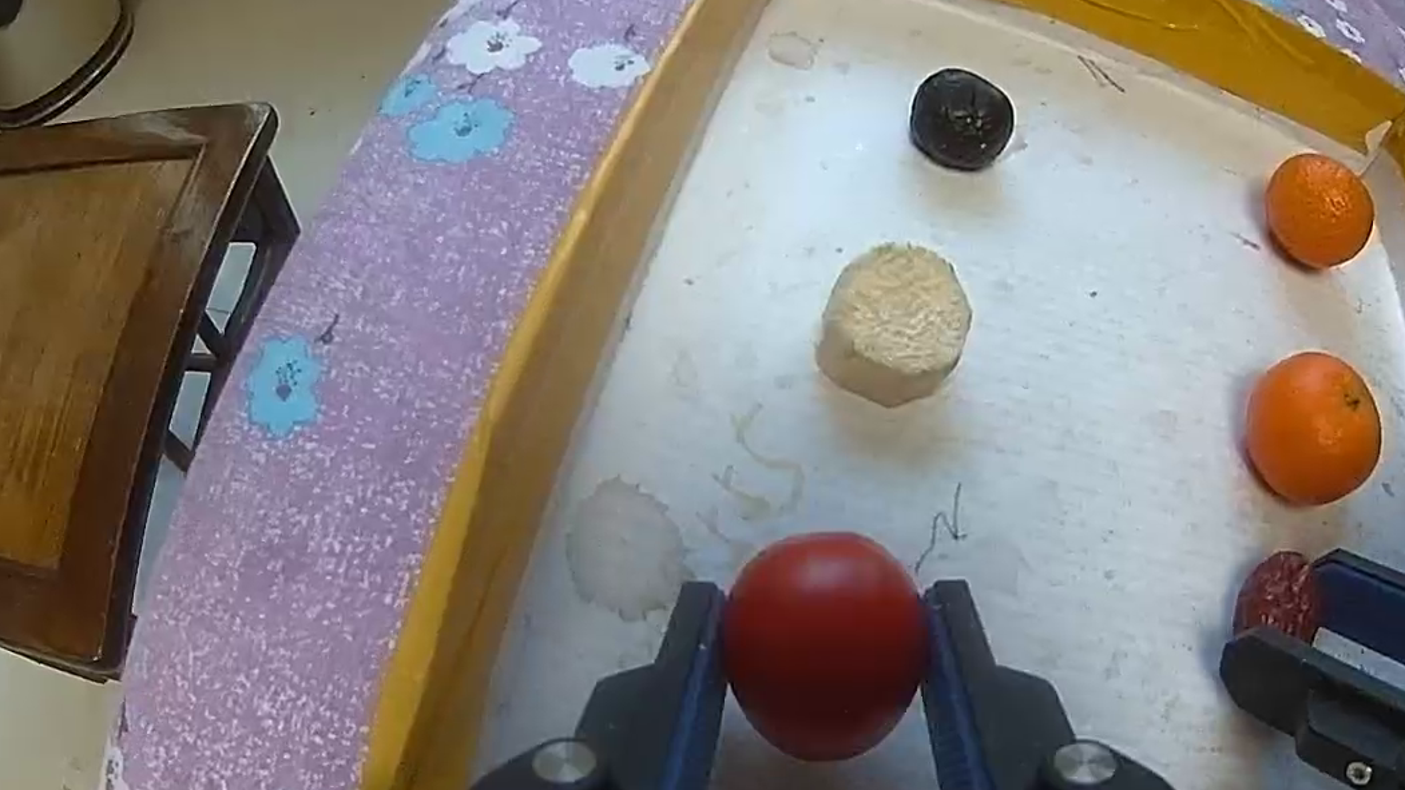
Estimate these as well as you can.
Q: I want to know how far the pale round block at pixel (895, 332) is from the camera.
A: 15.7 centimetres
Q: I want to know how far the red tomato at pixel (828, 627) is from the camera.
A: 10.4 centimetres
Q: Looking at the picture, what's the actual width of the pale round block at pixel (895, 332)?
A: 2.8 centimetres
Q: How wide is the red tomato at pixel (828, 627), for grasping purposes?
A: 2.8 centimetres
